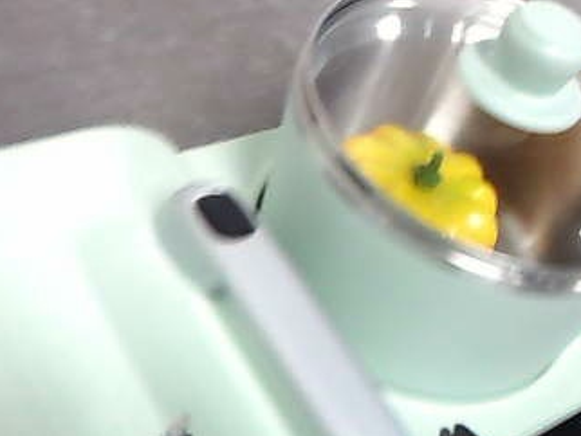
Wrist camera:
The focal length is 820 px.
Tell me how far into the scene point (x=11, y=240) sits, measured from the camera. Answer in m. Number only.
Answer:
0.293
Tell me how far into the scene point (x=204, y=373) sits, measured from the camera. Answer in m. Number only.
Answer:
0.274
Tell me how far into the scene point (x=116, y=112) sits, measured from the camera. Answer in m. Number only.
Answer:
0.467
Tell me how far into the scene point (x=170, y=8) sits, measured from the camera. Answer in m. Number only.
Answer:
0.537
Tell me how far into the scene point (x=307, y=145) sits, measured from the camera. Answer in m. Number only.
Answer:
0.287
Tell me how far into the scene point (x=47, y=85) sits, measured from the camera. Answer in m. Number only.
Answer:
0.467
